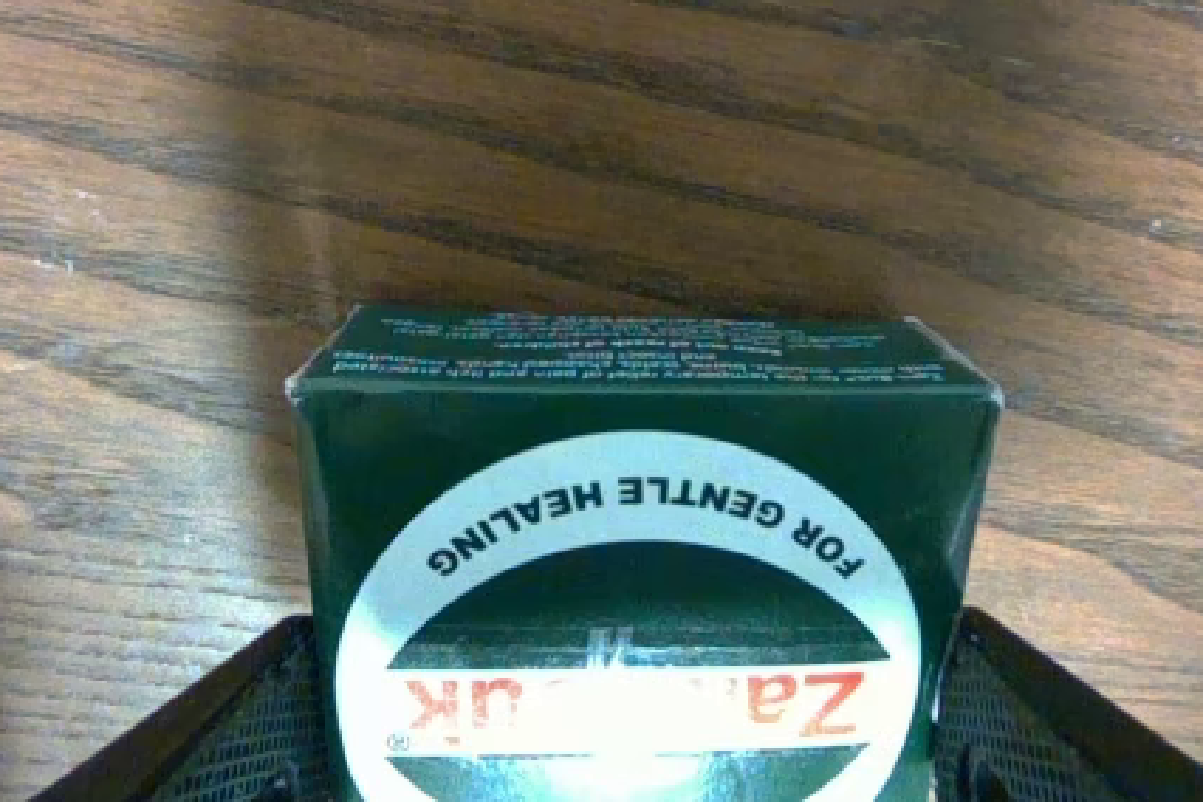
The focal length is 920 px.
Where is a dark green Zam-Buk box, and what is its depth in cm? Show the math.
Position in the image: (642, 506)
Edges: (312, 574), (964, 574)
Size in pixels = 964 - 312 = 652 px
Real size ~ 5.9 cm
Distance from the camera = focal length * real size / size in pixels = 920 * 5.9 / 652 = 8.3 cm
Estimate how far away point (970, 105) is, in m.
0.099
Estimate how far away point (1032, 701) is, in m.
0.073
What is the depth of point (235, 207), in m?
0.099
